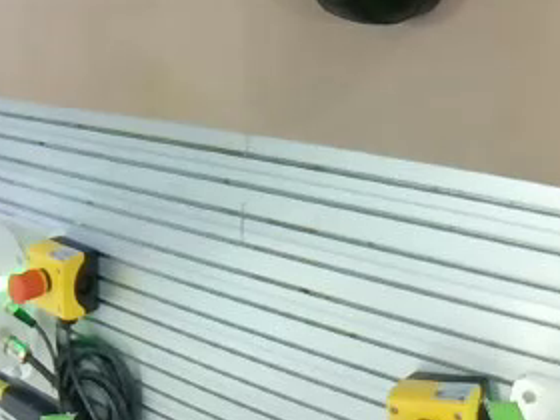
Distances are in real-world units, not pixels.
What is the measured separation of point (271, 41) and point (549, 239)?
0.262 m

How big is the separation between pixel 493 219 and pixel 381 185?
103mm

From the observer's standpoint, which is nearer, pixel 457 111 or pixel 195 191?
pixel 457 111

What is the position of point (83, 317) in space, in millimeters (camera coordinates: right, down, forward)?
(-252, 137, 901)

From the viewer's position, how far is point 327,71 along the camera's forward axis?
472 mm

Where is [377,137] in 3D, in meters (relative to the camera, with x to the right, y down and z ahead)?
(0.062, -0.047, 0.461)

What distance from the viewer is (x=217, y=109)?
20.93 inches

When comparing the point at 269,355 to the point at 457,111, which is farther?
the point at 269,355

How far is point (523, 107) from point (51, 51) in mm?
421

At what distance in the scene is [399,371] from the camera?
0.647 meters

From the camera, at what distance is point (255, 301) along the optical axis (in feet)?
2.389

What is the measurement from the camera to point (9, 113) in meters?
0.911

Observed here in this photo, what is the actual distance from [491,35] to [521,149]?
0.069 meters

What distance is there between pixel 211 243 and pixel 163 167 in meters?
0.098

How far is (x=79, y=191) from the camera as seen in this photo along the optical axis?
33.56 inches

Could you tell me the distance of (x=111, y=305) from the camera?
0.863 meters

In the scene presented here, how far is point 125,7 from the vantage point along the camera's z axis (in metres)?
0.564

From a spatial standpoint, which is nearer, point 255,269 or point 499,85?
point 499,85

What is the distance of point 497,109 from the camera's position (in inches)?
16.22

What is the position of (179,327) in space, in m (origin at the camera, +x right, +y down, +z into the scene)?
(-0.113, 0.131, 0.801)

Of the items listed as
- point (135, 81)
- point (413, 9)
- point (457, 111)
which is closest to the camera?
point (413, 9)

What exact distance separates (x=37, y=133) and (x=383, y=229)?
1.584ft

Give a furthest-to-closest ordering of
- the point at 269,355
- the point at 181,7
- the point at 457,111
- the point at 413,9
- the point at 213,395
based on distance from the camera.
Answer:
the point at 213,395
the point at 269,355
the point at 181,7
the point at 457,111
the point at 413,9
